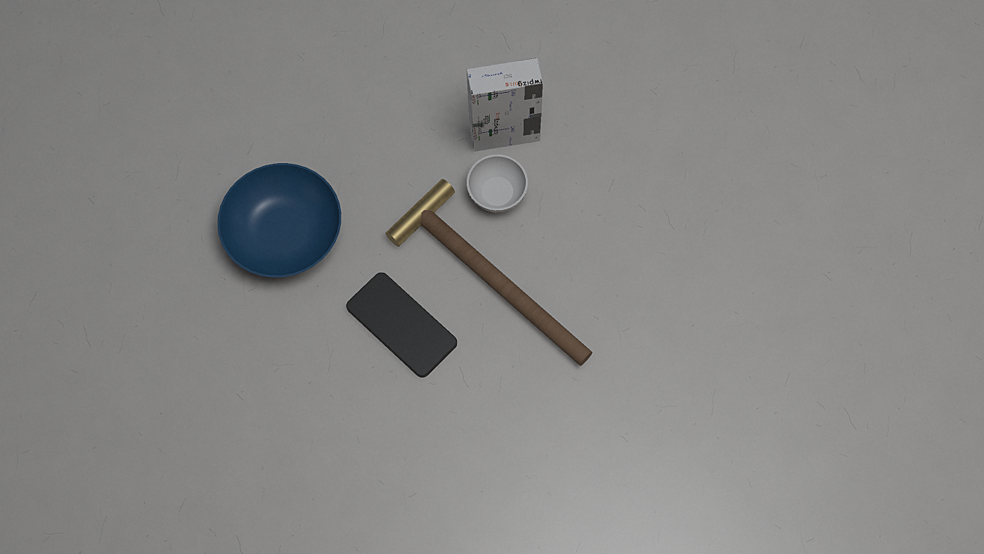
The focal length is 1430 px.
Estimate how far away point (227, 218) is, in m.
1.952
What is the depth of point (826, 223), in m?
1.973
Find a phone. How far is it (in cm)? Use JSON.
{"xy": [401, 324], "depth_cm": 191.8}
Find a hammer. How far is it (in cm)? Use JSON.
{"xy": [482, 267], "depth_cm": 192.7}
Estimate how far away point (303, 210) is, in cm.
198.1
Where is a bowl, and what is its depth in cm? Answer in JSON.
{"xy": [497, 183], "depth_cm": 199.4}
